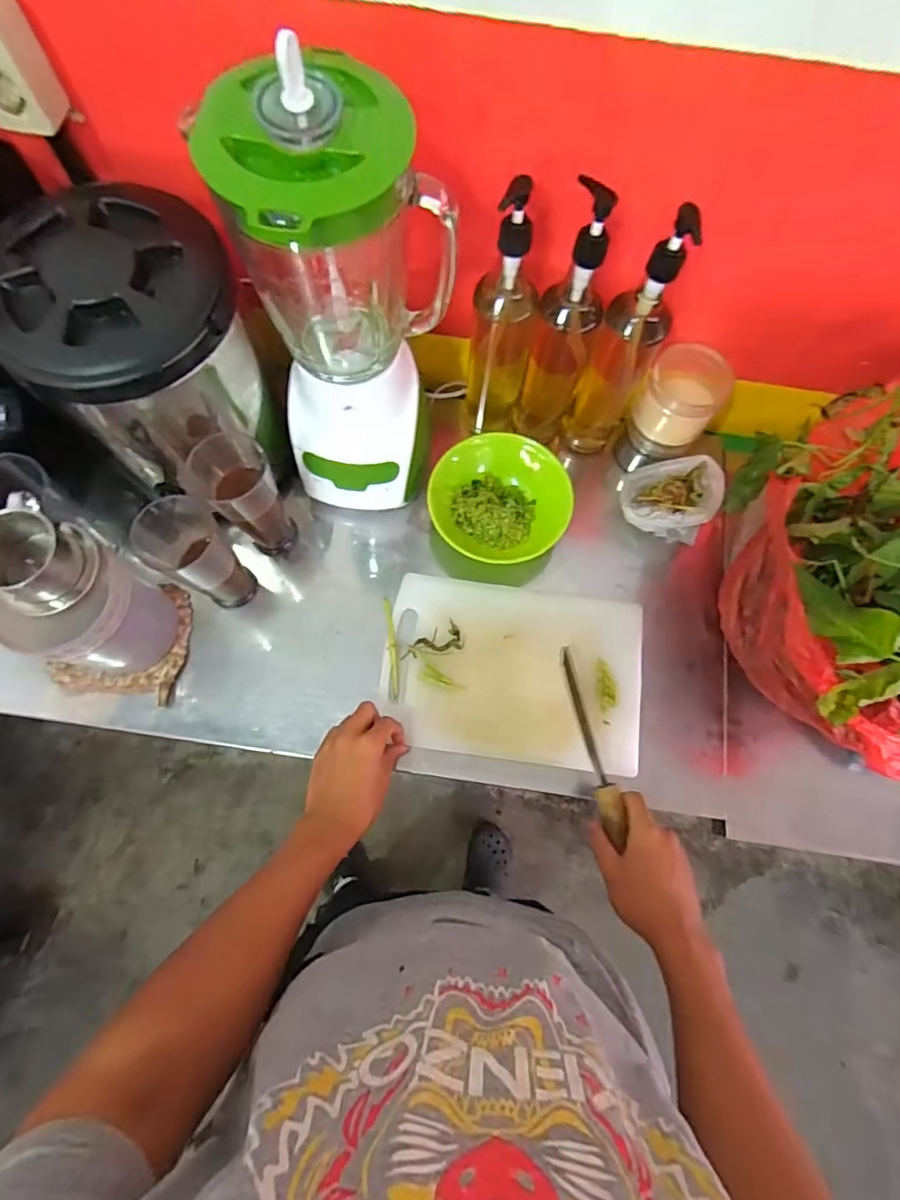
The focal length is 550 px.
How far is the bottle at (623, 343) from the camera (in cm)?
61.1
